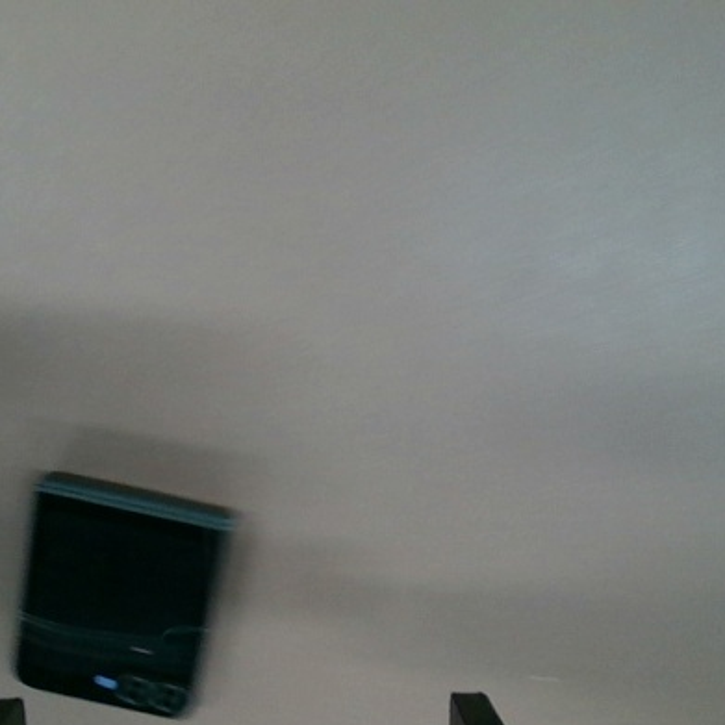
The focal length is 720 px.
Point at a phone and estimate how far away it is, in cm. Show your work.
Position in the image: (125, 594)
Edges: (25, 574), (208, 615)
Size in pixels = √((208 - 25)² + (615 - 574)²) = 188 px
Physical size ≈ 6.9 cm
Depth = focal length × physical size / size in pixels = 720 × 6.9 / 188 = 26.4 cm
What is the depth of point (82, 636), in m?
0.269
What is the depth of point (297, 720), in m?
0.285
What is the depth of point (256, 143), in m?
0.242
